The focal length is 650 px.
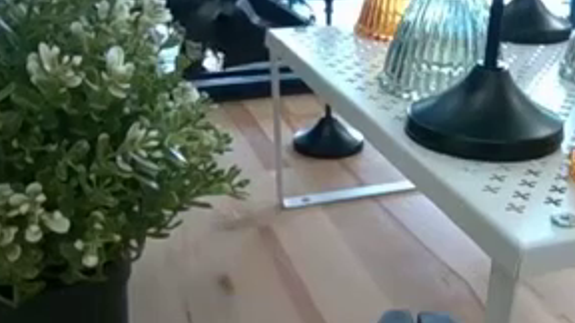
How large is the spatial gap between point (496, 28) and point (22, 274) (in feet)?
0.664

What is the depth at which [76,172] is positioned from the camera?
0.803ft

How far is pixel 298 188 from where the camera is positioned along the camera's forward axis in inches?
22.05

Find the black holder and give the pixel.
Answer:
(326,132)

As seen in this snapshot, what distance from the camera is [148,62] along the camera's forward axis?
26.0 cm

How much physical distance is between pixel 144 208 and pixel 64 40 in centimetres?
6.8

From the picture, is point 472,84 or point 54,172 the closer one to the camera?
point 54,172

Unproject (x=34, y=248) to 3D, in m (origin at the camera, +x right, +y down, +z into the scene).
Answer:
(-0.088, 0.031, 0.239)

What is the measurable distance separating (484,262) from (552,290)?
52mm

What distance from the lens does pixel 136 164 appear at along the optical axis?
25.0 centimetres

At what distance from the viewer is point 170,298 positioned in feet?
1.365

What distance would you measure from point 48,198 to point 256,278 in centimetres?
21.3

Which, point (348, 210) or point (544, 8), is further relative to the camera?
point (348, 210)

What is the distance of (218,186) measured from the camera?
27.9cm

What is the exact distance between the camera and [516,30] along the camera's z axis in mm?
436

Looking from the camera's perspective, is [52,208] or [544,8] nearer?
[52,208]

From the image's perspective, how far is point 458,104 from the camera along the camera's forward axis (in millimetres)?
265

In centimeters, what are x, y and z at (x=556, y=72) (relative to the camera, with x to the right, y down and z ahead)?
(15.4, -5.1, 36.6)
